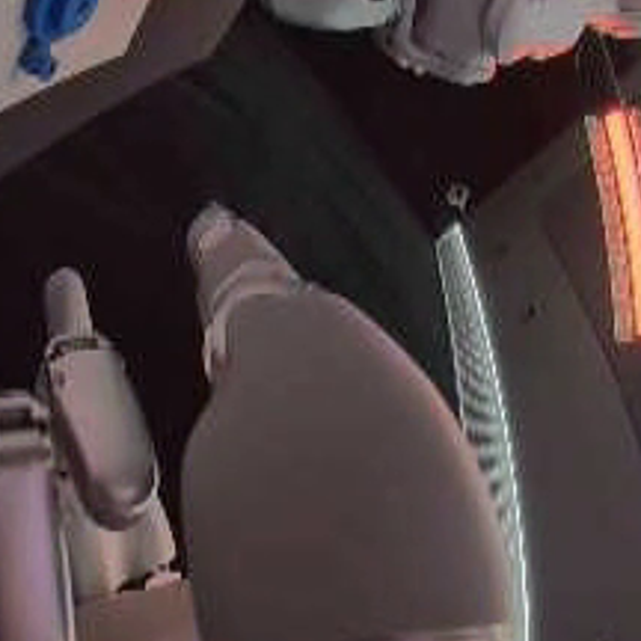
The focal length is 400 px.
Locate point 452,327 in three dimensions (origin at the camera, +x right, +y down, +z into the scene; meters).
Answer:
(0.835, 0.029, 2.538)

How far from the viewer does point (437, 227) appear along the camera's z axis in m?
2.874

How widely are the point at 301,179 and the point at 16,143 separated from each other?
1390mm

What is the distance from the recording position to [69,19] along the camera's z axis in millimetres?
185

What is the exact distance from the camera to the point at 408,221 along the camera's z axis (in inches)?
106.56

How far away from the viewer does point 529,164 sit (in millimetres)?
2837

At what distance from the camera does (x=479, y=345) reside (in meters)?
2.266

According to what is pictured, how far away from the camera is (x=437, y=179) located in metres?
2.762

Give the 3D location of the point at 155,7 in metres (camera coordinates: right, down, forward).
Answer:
(-0.153, -0.273, 0.356)

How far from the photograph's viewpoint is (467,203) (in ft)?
9.430

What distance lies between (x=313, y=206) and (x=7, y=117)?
55.50 inches

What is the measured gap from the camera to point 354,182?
2.109 metres

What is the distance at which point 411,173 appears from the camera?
2718 mm

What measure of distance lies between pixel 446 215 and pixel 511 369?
1.119 metres

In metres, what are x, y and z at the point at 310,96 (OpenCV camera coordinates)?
(-0.011, -0.967, 2.098)
